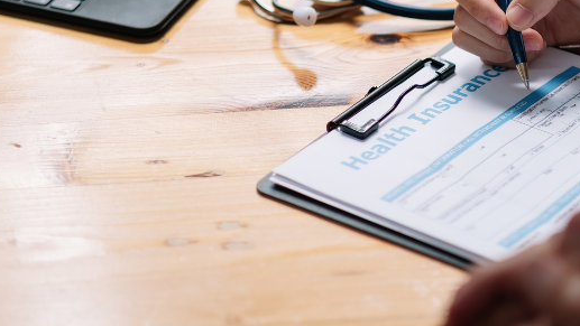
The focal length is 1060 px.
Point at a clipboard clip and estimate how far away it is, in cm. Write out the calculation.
Position in the image: (385, 90)
Endpoints: (328, 130), (447, 61)
Span in pixels = √((447 − 328)² + (130 − 61)²) = 138 px
Real span ≈ 7.9 cm
Depth = focal length × real span ÷ span in pixels = 1060 × 7.9 ÷ 138 = 60.7 cm
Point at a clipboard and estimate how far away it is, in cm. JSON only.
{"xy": [459, 262], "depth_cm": 51.6}
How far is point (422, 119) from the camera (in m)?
0.595
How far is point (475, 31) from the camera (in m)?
0.635
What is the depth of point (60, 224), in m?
0.551
